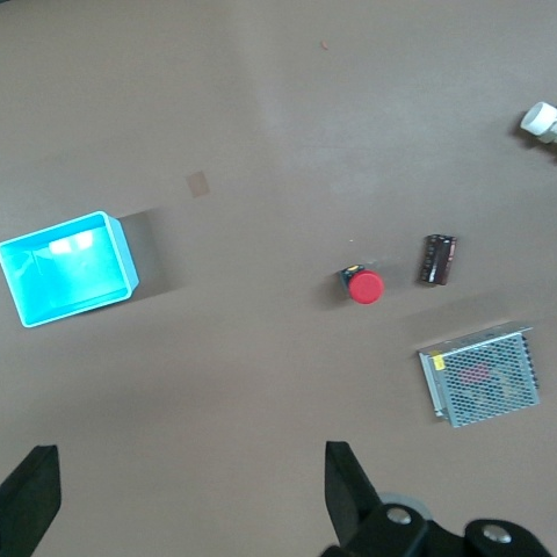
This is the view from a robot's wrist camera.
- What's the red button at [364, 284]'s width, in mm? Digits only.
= 40
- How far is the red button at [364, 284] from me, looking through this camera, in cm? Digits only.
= 53
